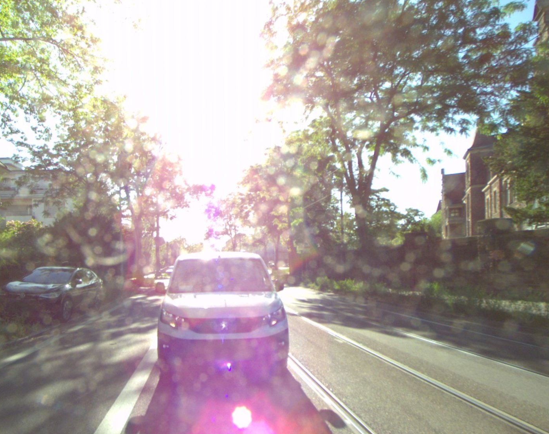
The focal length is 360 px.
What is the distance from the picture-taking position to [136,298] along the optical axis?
57.9 feet

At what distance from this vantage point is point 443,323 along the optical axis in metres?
10.1

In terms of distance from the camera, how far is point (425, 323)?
10.2 metres

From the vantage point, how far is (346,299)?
1608 centimetres

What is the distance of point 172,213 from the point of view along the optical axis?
38.5 m

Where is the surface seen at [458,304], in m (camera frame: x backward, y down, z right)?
(-10.21, 2.41, 4.80)

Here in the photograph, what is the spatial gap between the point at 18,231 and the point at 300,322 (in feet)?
65.0

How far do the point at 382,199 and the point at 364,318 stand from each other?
3696 cm

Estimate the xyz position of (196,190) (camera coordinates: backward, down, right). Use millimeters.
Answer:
(-37168, -2687, -8408)

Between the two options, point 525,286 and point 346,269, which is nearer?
point 525,286

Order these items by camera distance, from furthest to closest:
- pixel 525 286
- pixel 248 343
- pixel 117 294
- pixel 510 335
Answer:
pixel 117 294, pixel 525 286, pixel 510 335, pixel 248 343

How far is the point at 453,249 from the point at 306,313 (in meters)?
7.77

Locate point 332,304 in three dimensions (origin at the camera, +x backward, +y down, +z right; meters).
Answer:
(-14.45, 3.53, 2.22)

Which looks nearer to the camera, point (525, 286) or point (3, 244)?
point (525, 286)

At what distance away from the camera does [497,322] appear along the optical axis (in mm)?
9131

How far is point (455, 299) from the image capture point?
34.0ft

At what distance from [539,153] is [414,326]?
9.31 m

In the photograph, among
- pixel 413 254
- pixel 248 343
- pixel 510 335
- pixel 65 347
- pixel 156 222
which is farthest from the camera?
pixel 156 222

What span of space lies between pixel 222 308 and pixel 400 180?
57.8 feet

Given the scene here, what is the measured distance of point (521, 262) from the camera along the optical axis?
1295 centimetres

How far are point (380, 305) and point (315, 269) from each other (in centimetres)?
1966

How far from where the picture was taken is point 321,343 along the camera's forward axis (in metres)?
7.32

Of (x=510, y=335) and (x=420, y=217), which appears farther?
(x=420, y=217)
